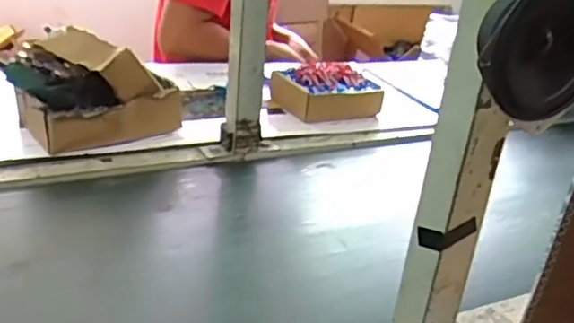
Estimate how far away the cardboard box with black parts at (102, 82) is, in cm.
91.7
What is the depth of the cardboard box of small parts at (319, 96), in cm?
112.1
